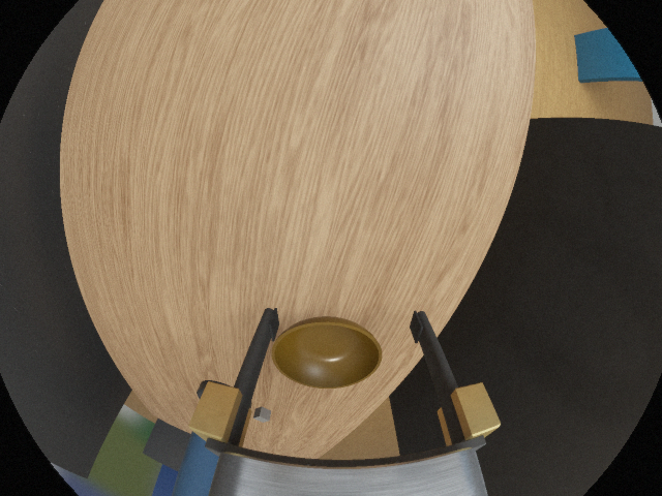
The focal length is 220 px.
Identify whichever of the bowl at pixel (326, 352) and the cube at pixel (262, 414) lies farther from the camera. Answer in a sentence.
Of the bowl at pixel (326, 352) and the cube at pixel (262, 414), the camera is farther from the cube.
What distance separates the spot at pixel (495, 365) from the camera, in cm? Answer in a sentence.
Measured from the camera, the spot at pixel (495, 365) is 37.6 cm away.
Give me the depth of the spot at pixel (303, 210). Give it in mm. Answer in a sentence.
From the lens, the spot at pixel (303, 210) is about 156 mm away.
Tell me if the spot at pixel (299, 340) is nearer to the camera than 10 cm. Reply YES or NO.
NO
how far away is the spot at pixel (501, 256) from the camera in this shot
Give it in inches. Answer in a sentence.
In camera coordinates, the spot at pixel (501, 256) has a depth of 18.6 in.
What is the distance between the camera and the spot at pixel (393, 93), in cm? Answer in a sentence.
The spot at pixel (393, 93) appears at a camera distance of 12.2 cm.
